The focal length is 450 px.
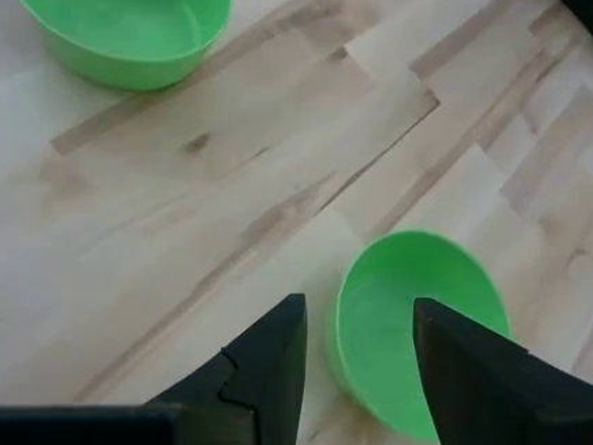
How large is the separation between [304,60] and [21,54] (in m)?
0.185

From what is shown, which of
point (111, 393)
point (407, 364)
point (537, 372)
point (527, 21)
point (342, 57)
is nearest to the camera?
point (537, 372)

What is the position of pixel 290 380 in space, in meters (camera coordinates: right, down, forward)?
(-0.001, 0.029, 0.082)

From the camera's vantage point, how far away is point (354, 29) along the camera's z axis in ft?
1.237

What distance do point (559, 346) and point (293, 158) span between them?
253 millimetres

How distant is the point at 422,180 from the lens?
346 millimetres

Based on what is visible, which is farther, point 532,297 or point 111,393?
point 532,297

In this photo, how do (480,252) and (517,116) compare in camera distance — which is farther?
(517,116)

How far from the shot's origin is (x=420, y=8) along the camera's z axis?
418 millimetres

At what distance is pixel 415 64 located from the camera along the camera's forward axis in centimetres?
38.9

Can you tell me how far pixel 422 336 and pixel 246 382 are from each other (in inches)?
1.85

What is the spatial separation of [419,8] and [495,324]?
0.984 feet

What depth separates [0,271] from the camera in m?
0.230

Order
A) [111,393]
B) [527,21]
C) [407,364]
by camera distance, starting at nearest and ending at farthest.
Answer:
1. [111,393]
2. [407,364]
3. [527,21]

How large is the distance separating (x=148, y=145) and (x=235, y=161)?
0.176 feet

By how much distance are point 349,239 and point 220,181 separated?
0.093 meters

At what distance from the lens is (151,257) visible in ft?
0.839

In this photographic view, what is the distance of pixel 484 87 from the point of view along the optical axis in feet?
1.356

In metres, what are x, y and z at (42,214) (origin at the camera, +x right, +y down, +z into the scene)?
(-0.135, -0.004, 0.245)

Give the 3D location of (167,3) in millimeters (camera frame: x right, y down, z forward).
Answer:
(-87, -149, 313)

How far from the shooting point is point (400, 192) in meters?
0.334

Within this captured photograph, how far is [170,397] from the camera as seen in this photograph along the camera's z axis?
61 mm

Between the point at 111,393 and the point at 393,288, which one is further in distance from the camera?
the point at 393,288
